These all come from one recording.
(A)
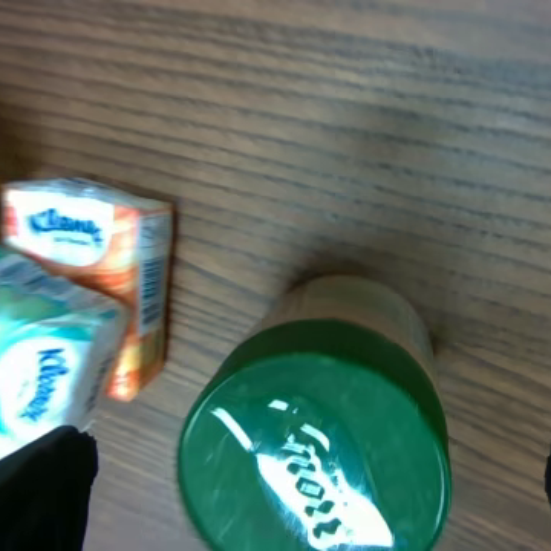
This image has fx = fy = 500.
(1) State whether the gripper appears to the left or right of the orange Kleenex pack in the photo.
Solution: right
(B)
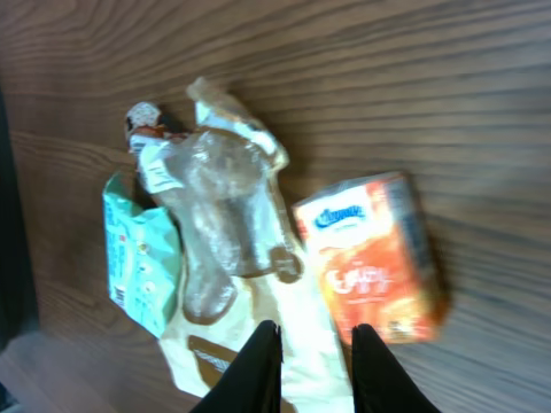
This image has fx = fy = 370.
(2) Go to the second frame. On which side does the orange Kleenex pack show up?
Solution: right
